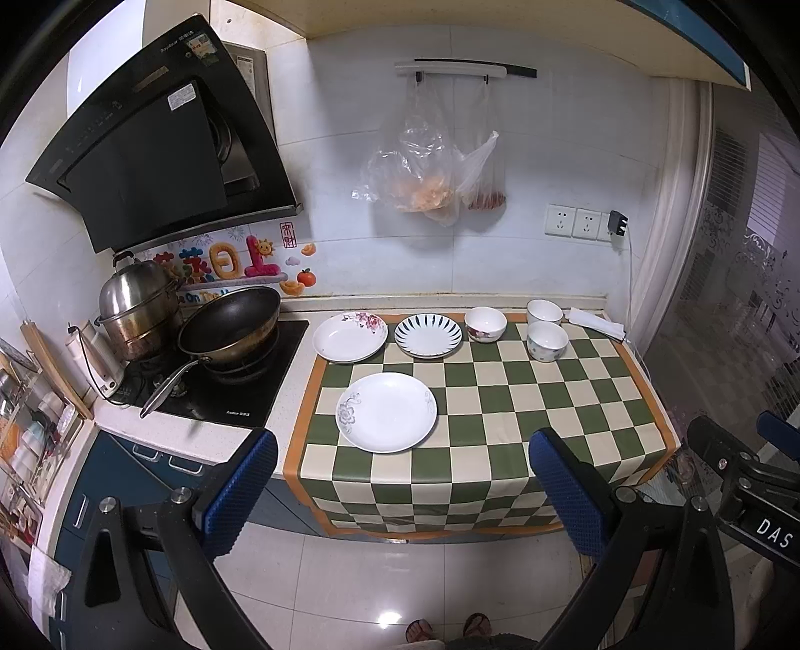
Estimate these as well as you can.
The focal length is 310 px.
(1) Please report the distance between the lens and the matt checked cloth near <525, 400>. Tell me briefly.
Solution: That's 63.4 centimeters.
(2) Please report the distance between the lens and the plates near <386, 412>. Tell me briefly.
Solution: That's 63.5 centimeters.
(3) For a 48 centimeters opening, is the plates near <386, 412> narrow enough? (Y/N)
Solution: Y
